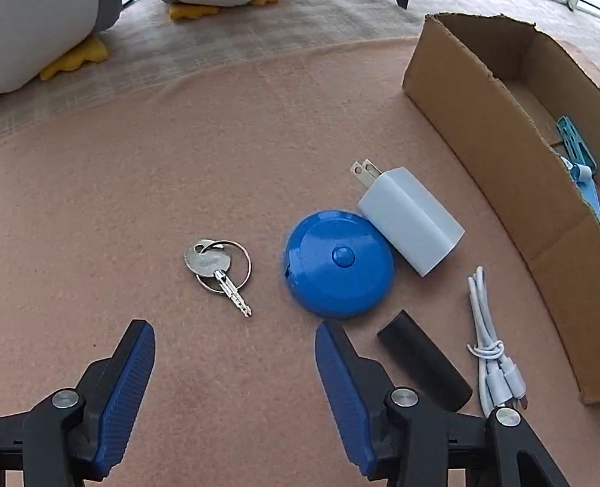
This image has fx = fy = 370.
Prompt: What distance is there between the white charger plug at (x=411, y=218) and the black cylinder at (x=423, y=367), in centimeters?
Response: 6.3 centimeters

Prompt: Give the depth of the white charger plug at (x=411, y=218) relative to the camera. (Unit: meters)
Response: 0.154 meters

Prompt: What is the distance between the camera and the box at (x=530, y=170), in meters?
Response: 0.162 meters

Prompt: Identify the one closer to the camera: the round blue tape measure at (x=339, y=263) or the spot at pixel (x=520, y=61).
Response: the round blue tape measure at (x=339, y=263)

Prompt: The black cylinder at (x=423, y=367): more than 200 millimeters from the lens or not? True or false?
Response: false

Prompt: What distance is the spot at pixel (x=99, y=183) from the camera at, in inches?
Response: 6.5 inches

